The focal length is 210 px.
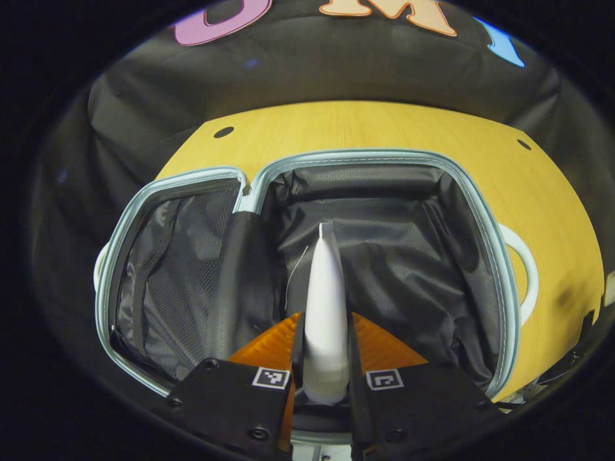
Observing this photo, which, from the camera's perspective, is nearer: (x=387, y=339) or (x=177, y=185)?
(x=387, y=339)

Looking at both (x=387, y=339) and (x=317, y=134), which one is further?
(x=317, y=134)

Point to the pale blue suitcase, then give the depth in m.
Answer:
[499, 269], 0.109 m

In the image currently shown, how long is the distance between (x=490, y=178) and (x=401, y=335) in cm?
34.0

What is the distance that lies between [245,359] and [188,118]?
2.300 feet

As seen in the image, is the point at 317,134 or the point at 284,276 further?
the point at 317,134

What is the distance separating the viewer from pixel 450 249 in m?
0.18

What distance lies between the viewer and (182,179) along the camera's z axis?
0.24 meters

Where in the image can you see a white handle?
[532, 274]

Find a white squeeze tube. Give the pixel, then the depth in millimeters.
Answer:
(325, 307), 108 millimeters

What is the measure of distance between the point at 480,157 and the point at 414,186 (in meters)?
0.26

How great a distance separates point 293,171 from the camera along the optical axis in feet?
0.70

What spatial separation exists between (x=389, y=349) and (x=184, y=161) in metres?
0.54

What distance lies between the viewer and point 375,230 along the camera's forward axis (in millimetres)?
213

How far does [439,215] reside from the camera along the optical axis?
0.655ft

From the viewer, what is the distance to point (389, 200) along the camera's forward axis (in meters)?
0.23

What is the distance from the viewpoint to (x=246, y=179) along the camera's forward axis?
21.5 cm

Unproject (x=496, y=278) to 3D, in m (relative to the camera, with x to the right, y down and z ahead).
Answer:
(0.154, 0.045, 0.111)

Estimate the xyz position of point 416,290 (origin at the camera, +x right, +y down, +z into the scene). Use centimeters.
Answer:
(10.3, 6.6, 17.0)

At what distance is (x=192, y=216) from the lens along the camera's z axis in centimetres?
23.4
